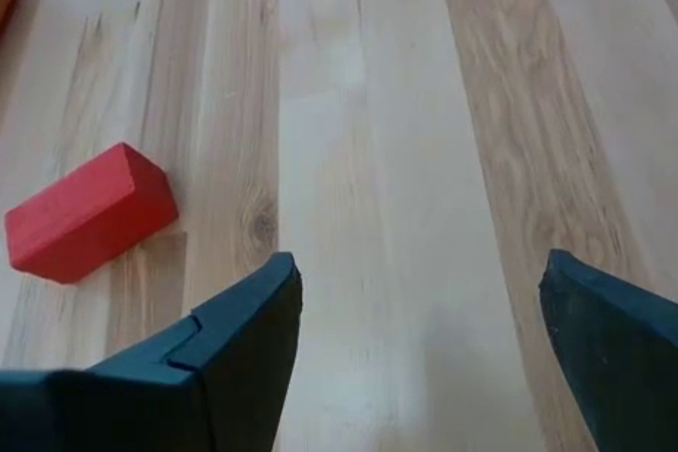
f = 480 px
Side to side, the width of the red block is about 39 mm.
Measured from the camera, the red block is 195 mm away.
